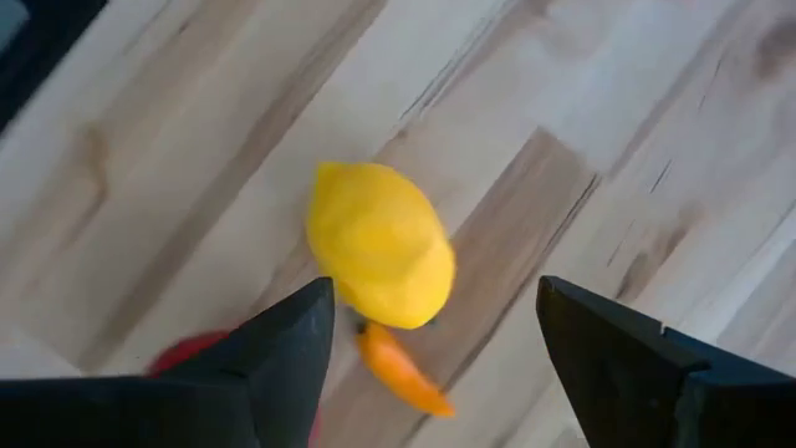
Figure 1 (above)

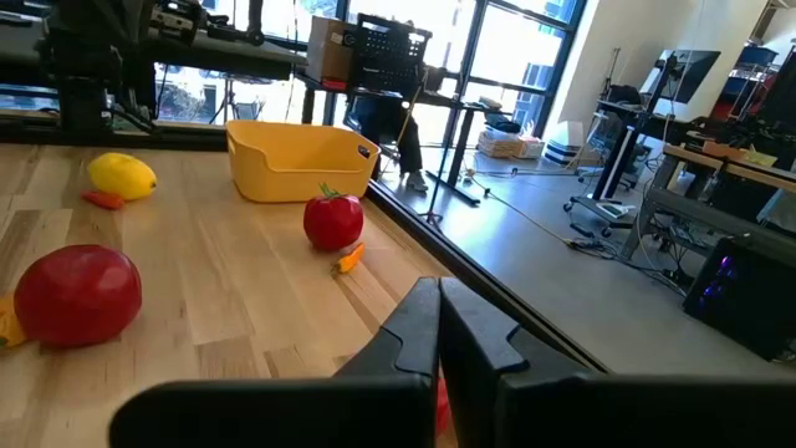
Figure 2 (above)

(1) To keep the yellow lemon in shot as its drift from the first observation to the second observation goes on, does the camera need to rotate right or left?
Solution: left
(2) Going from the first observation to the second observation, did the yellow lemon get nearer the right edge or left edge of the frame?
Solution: left edge
